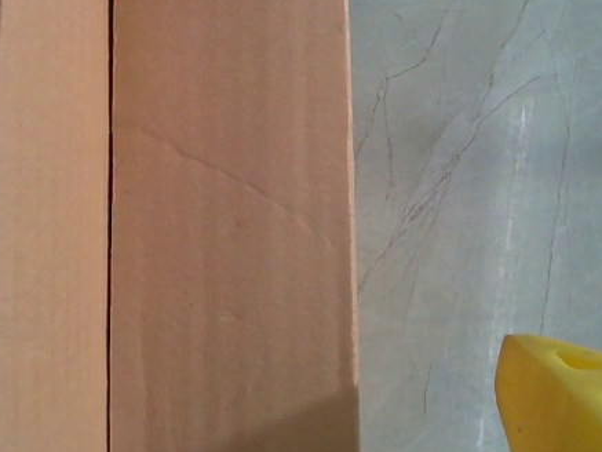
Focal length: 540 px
Is the box located at (165, 338) sitting left or right of the fingertips?
Left
